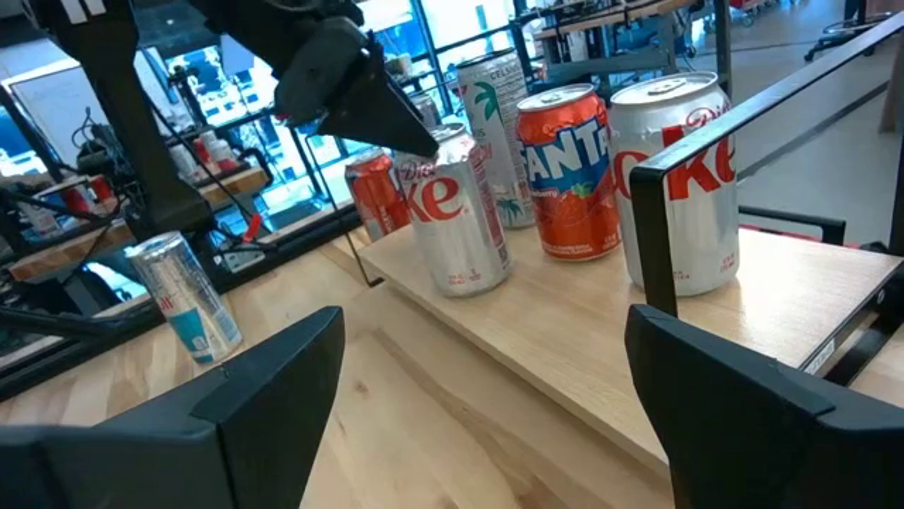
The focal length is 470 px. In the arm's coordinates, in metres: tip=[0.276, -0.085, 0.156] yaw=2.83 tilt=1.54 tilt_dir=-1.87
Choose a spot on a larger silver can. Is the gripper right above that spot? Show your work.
Larger silver can: at (692, 185)
Where the gripper would land: below the image
Error right in the image: about 0.110 m
Error up in the image: about 0.147 m
Image right, in the arm's axes = (cos(yaw), sin(yaw)) = (cos(2.83), sin(2.83)) = (-0.952, 0.307)
Image up, in the arm's axes = (-sin(yaw), cos(yaw)) = (-0.307, -0.952)
Move = error right * image right + error up * image up = 0.110 * (-0.952, 0.307) + 0.147 * (-0.307, -0.952) = (-0.150, -0.106) m
New position = tip + move = (0.276, -0.085) + (-0.150, -0.106) = (0.126, -0.191) m
Distance to move = sqrt((-0.150)^2 + (-0.106)^2) = 0.184 m
Lined up (within 0.02 m)? 0.184 >= 0.02, so no
